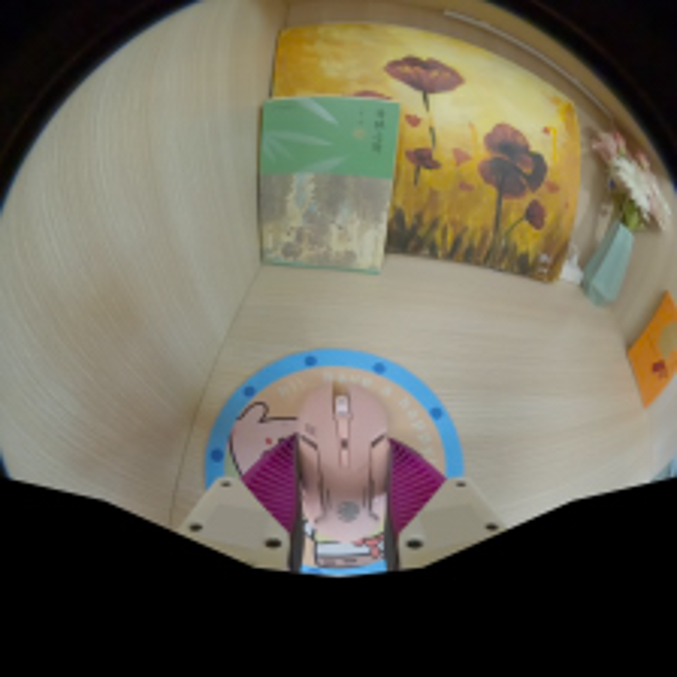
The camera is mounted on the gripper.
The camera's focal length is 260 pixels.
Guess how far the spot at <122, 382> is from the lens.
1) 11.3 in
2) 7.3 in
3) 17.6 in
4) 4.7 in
4)

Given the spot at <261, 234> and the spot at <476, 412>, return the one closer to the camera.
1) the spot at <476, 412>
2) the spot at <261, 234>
1)

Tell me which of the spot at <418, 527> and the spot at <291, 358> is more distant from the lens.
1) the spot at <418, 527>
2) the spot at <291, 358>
2)

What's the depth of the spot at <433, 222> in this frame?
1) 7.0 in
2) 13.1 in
2)

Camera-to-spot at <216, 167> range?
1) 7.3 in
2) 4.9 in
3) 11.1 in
1)

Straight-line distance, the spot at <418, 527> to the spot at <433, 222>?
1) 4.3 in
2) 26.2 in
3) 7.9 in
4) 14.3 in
4)

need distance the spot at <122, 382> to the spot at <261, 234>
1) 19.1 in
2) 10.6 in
2)

